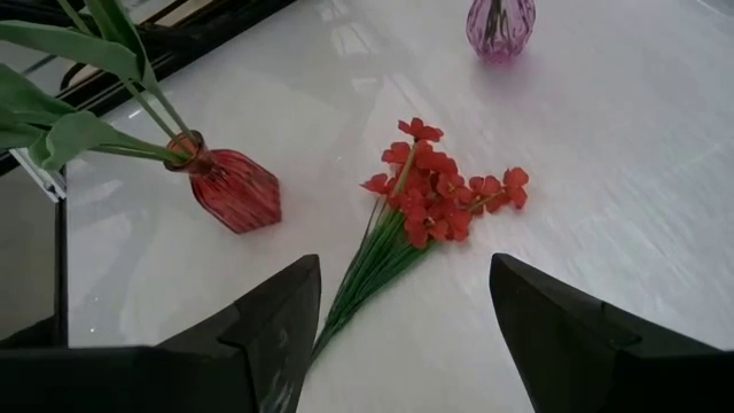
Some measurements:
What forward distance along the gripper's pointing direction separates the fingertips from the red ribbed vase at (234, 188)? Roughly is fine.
22 cm
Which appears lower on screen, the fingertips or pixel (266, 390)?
Pixel (266, 390)
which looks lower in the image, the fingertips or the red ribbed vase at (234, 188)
The fingertips
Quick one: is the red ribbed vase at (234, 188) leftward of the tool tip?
Yes
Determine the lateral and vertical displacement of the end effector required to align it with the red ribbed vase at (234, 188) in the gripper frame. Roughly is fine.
Left: 14 cm, then down: 4 cm
